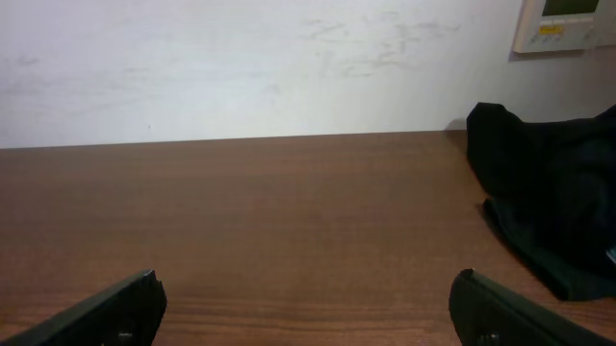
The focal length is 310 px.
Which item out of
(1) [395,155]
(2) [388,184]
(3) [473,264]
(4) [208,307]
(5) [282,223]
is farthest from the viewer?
(1) [395,155]

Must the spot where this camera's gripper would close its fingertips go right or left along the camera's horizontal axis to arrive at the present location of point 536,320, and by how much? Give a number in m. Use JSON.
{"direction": "right", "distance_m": 0.047}

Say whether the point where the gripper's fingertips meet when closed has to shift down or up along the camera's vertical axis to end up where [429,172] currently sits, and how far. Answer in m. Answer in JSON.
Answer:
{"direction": "up", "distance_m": 0.034}

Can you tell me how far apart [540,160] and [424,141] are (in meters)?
0.207

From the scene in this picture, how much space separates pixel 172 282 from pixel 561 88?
70.9 cm

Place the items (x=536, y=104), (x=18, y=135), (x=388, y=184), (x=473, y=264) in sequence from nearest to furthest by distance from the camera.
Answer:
(x=473, y=264) → (x=388, y=184) → (x=536, y=104) → (x=18, y=135)

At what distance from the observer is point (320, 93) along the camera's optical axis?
590 millimetres

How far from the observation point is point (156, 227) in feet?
1.293

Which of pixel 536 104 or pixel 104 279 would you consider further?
pixel 536 104

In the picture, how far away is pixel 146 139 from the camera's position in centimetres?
64.7

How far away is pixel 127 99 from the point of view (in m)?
0.605

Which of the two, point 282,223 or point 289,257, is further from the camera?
point 282,223

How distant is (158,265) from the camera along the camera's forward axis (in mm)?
335

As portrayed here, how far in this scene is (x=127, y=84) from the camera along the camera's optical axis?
0.590m

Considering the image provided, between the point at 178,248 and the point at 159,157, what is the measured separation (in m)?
0.278

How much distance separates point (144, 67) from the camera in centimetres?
57.5

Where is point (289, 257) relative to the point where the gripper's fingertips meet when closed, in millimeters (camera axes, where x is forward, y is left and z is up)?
(241, 17, -57)

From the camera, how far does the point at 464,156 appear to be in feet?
1.699

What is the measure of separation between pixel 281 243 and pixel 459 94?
1.476 feet

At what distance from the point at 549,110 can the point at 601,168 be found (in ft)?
1.232

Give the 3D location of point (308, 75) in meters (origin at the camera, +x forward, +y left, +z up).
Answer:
(0.573, -0.006, 0.177)

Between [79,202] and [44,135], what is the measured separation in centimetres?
31.3

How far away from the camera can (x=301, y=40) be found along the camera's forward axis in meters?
0.545

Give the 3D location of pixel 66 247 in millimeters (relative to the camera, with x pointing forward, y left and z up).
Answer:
(369, 284, -90)

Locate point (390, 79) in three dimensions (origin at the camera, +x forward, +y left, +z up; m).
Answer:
(0.572, -0.156, 0.170)

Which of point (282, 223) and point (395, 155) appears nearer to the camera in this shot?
point (282, 223)

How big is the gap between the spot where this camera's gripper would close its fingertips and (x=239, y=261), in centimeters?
25.7
